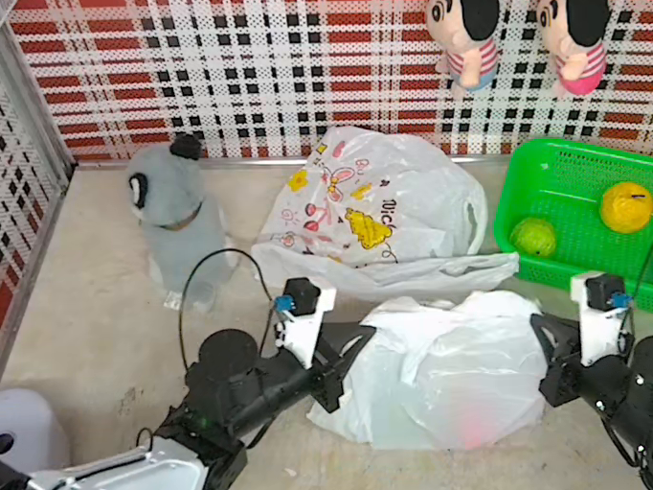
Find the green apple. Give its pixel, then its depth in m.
(531, 236), 1.047 m
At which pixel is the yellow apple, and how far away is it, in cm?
(626, 205), 108.8 cm
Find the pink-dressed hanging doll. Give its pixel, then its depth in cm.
(573, 14), 93.8 cm
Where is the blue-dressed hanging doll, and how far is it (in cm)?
(463, 7), 92.5 cm
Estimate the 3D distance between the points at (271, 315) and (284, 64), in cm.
55.7
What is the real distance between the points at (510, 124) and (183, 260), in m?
0.62
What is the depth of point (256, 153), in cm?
129.0
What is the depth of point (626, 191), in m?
1.09
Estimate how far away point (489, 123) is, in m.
1.25
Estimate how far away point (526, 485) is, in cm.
87.3
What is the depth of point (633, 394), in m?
0.64
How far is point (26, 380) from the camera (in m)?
0.98
